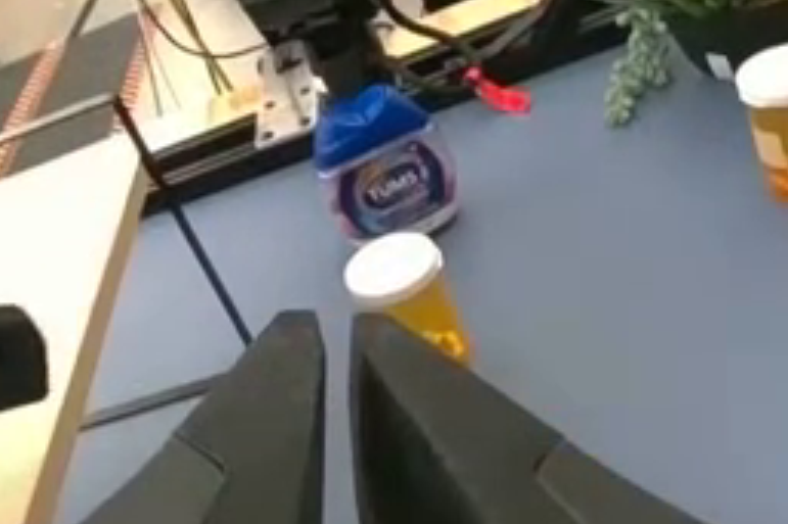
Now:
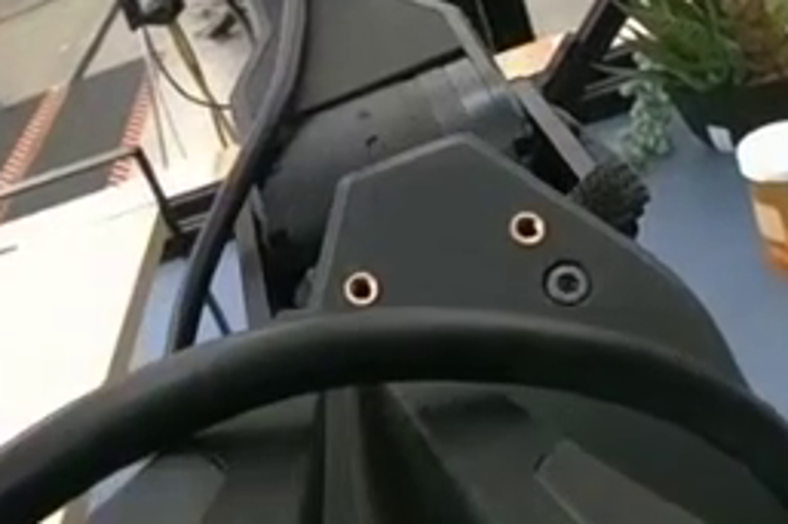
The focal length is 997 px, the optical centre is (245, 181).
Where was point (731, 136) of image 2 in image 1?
[729, 62]
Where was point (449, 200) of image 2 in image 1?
moved
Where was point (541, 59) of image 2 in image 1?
out of view
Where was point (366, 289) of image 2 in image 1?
moved
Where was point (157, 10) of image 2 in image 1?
out of view
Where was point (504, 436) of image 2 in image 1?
on the gripper
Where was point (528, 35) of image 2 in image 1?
out of view
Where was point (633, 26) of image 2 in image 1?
out of view
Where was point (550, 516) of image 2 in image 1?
on the gripper
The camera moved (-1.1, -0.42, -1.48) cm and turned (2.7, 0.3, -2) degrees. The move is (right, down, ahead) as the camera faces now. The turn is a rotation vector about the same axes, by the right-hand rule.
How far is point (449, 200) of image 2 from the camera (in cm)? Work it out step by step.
Match in image 1: it moved, so can't triangulate
Depth ≈ 14.2 cm
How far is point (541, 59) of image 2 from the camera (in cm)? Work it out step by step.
Match in image 1: out of view, so can't triangulate
Depth ≈ 79.8 cm
